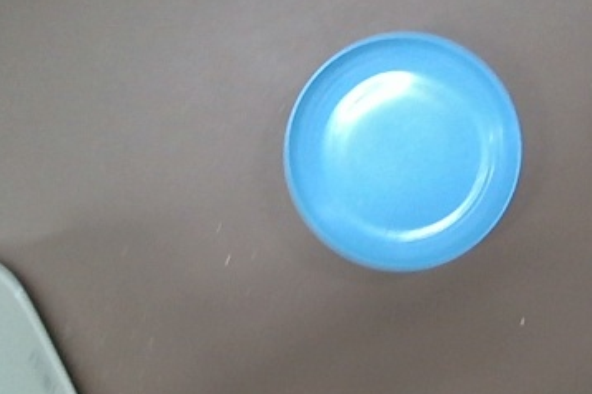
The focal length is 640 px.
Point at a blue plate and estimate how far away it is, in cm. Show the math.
Pixel: (402, 144)
Edge pixels: (319, 236), (487, 68)
Span in pixels = sqrt((487 - 319)**2 + (236 - 68)**2) = 238 px
True span ~ 20.0 cm
Depth = focal length * true span / span in pixels = 640 * 20.0 / 238 = 53.8 cm
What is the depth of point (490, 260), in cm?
57.3
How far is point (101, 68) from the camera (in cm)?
54.9
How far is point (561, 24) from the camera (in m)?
0.554
